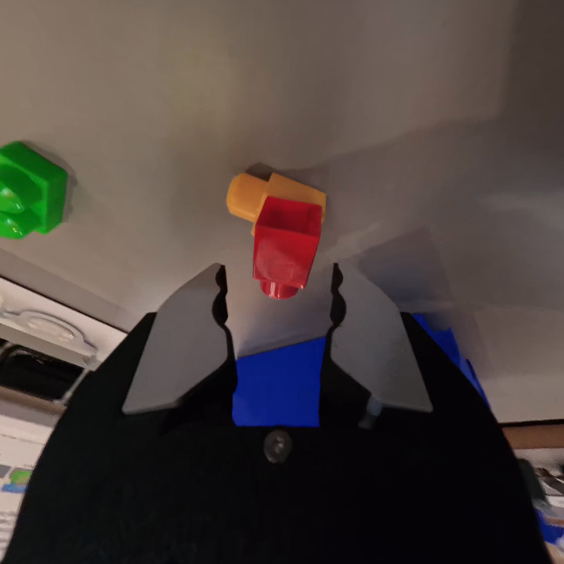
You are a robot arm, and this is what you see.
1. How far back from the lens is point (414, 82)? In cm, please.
Maybe 11.3 cm.
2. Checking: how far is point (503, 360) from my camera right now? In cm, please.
26.9 cm.
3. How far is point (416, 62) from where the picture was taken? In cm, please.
Its depth is about 10.9 cm.
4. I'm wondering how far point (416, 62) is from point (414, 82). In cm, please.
Best guess: 0.7 cm.
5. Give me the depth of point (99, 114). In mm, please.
Point (99, 114) sits about 144 mm away.
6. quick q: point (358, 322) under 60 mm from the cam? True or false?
False.
